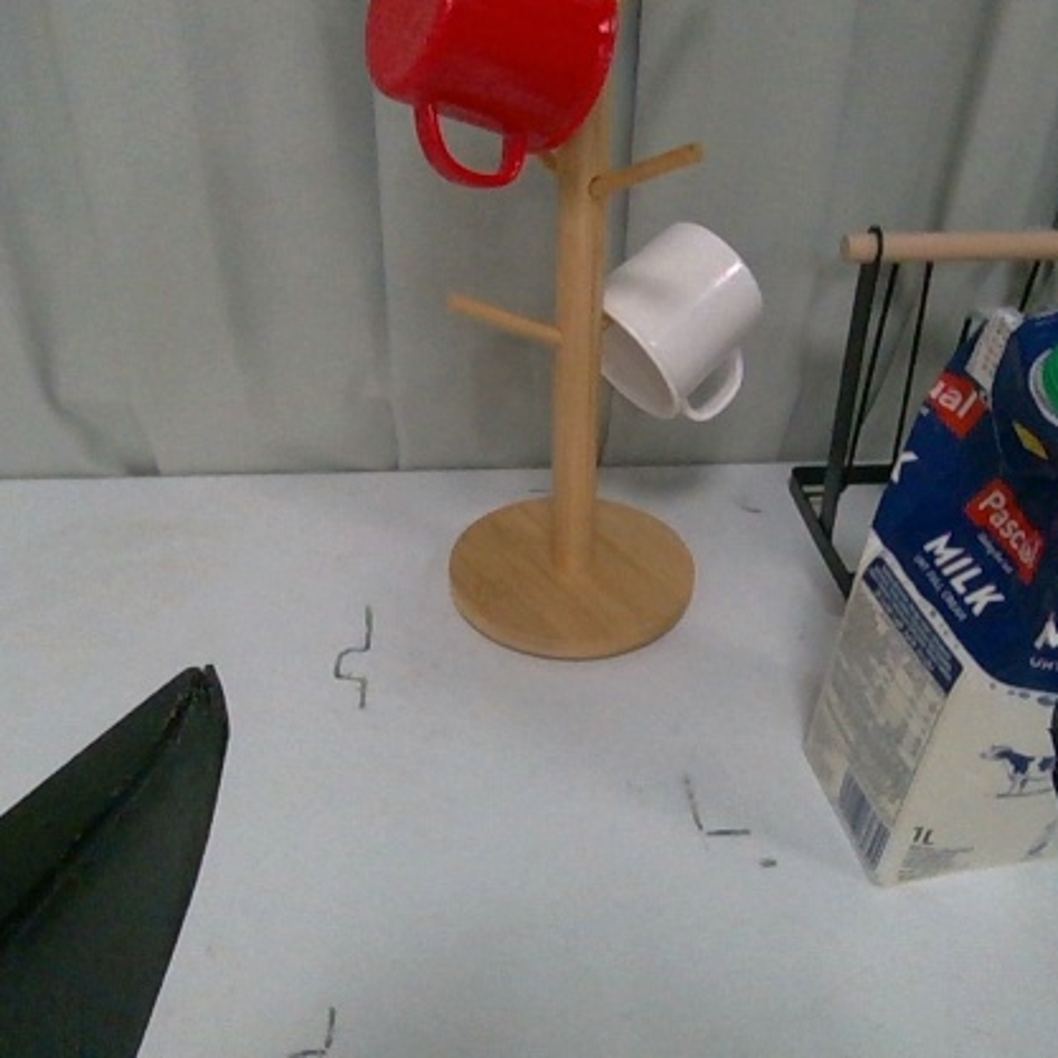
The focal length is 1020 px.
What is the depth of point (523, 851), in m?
0.39
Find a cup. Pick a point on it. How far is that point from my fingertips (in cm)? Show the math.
Where the fingertips would meet: at (616, 679), depth ≈ 10.2 cm
Cup: at (683, 303), depth ≈ 45.1 cm
Ahead = object depth − fingertip depth = 45.1 − 10.2 = 34.9 cm
Right of the fingertips ≈ 6.0 cm
Down from the fingertips ≈ -9.4 cm
Distance = √(ahead² + right² + down²) = √(34.9² + 6.0² + (-9.4)²) = 36.6 cm
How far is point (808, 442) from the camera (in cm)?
62.8
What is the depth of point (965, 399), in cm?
34.7
